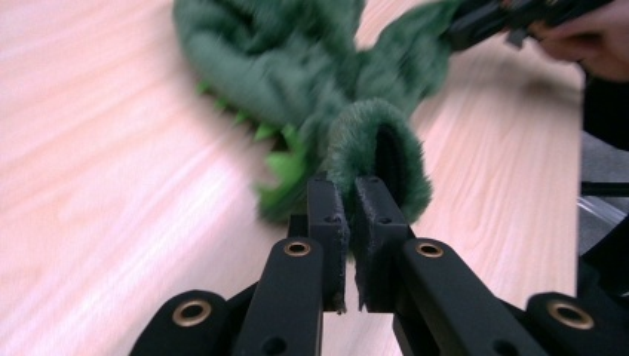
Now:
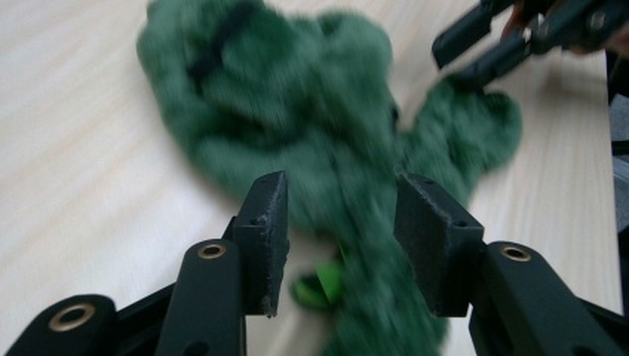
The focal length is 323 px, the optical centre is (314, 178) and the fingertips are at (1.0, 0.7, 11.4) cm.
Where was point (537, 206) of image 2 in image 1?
[508, 189]
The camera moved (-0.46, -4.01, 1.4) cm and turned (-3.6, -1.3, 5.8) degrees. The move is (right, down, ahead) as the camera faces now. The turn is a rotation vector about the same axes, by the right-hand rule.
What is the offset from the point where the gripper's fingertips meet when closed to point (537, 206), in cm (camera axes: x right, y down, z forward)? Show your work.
Match in image 1: (508, 189)
Lens distortion: small
Without the rotation = (508, 189) rotated by (3.6, 1.3, -5.8) degrees = (518, 148)
Shift in y = 148 - 206 = -58 px
Pixels from centre = 148 - 178 = -30 px
Depth = (focal length * move down - pixels from centre * move ahead) / shift = (323 * (-4.01) - (-30) * 1.4) / (-58) = (-1295.23 - (-42)) / (-58) = -1253.23 / (-58) = 21.6 cm
Right of the camera = (x - centre x) * depth / focal length = (537 - 314) * 21.6 / 323 = 14.9 cm
Down from the camera = (y - centre y) * depth / focal length = (206 - 178) * 21.6 / 323 = 1.9 cm
From the fingertips = (right, down, depth) - fingertips = (14.9, 1.9, 21.6) - (1.0, 0.7, 11.4) = (13.9, 1.2, 10.2) cm
Would closing now pinch that exact spot? no
